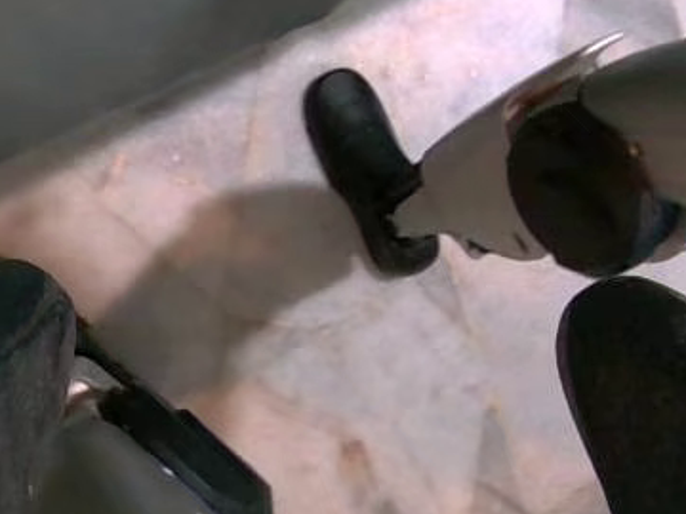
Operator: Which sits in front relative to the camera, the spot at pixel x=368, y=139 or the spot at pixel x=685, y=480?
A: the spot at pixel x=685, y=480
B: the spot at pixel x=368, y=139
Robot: A
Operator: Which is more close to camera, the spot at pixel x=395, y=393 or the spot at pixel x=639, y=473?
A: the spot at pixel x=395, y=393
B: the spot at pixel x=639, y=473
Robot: B
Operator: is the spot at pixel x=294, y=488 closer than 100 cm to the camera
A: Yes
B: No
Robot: A
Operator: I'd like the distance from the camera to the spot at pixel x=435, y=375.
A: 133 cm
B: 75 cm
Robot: B
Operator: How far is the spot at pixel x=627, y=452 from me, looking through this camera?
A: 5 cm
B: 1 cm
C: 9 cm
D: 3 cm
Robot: C
